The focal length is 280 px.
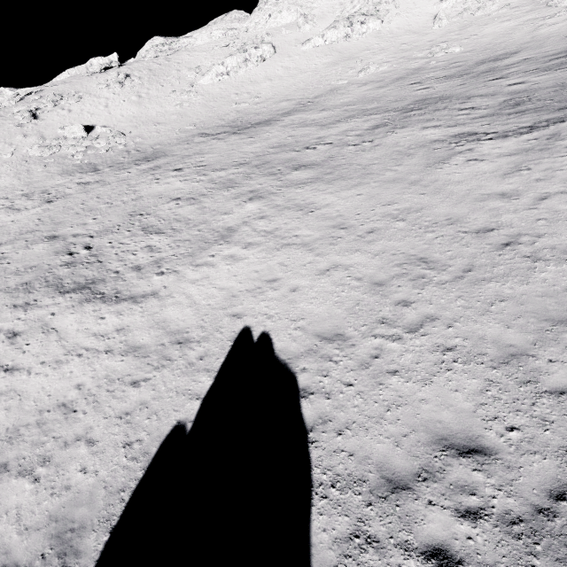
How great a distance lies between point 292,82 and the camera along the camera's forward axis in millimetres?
37156

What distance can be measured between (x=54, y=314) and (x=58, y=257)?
5.19 metres

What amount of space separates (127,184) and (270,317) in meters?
20.0

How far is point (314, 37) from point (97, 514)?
178 feet

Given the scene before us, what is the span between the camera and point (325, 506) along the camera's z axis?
19.5 feet

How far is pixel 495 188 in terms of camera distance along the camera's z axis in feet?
37.0

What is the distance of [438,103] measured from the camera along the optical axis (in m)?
20.3

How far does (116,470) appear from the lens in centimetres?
775

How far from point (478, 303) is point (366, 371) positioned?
379 centimetres

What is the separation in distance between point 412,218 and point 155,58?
5704 cm

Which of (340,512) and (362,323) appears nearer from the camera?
(340,512)

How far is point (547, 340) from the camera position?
6789 millimetres

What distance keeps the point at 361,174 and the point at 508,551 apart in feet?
49.5

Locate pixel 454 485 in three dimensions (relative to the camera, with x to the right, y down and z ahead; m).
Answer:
(3.36, 3.95, 5.55)

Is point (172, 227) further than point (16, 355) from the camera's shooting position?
Yes

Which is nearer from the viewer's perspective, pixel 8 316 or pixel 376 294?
pixel 376 294

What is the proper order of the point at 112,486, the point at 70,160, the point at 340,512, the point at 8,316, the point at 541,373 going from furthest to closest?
the point at 70,160 → the point at 8,316 → the point at 112,486 → the point at 541,373 → the point at 340,512

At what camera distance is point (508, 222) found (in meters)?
9.78

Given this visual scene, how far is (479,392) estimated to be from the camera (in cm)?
652

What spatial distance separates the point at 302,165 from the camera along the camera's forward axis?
18.5 metres

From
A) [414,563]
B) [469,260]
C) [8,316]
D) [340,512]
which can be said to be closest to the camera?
[414,563]

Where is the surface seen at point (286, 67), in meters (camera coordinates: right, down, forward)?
(0.43, -30.22, 39.72)

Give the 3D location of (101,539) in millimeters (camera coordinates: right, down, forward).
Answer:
(-4219, 5944, 6570)
